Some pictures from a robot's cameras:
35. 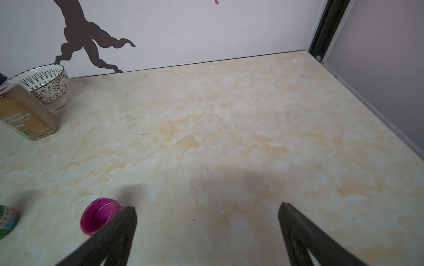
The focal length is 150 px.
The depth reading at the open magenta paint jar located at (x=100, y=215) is fifteen centimetres.
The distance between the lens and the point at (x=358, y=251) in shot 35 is thirteen centimetres.
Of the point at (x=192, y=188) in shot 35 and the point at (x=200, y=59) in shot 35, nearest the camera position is the point at (x=192, y=188) in shot 35.
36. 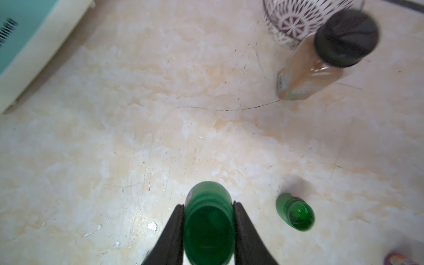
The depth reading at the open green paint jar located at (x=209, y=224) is eight centimetres.
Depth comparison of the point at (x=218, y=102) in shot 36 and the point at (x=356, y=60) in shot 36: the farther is the point at (x=218, y=102) in shot 36.
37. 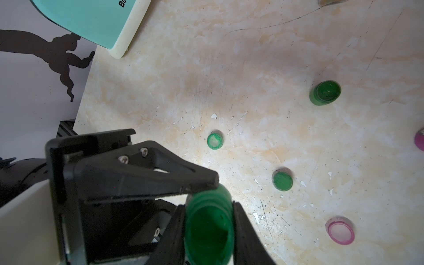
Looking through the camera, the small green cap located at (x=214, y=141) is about thirty-one centimetres away.
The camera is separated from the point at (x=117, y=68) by forty-three centimetres.
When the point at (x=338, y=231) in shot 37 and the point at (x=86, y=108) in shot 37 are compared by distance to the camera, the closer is the point at (x=338, y=231) in shot 37.
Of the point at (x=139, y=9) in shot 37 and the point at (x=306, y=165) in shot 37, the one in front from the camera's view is the point at (x=306, y=165) in shot 37.
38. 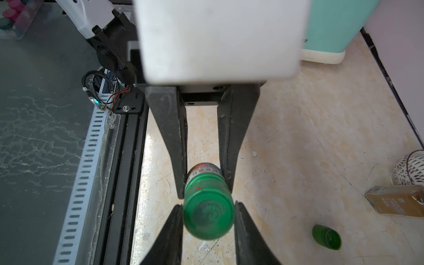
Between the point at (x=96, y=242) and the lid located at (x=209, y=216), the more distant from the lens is the point at (x=96, y=242).
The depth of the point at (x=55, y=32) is forty-six centimetres.
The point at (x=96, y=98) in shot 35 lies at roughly thirty-three centimetres from the camera.
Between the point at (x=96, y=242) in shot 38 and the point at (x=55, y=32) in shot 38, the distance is fifty-seven centimetres.
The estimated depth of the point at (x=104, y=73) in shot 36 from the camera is twenty-five centimetres.
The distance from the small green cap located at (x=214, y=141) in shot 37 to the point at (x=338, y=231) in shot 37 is twenty-four centimetres.
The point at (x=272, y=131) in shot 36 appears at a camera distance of twenty-two centimetres.
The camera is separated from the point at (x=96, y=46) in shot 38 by twenty-eight centimetres.
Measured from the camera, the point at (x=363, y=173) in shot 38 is thirty-five centimetres away.
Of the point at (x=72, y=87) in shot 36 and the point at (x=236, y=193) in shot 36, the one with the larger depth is the point at (x=72, y=87) in shot 36.
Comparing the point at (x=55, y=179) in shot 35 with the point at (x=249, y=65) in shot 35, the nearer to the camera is the point at (x=55, y=179) in shot 35.
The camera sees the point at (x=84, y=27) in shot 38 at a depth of twenty-five centimetres.
